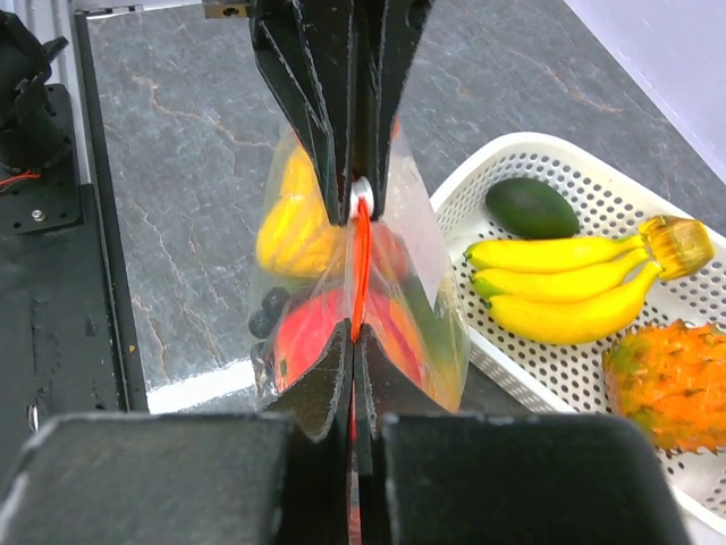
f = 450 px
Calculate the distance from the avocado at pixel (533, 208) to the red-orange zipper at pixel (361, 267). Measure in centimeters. 33.2 centimeters.
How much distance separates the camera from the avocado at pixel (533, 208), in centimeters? 43.8 centimeters.
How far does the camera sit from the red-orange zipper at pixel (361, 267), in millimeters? 159 millimeters.
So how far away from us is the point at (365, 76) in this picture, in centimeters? 14.9 centimeters.
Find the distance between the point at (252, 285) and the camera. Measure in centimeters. 39.9 centimeters.
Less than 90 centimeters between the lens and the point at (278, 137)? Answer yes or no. Yes.
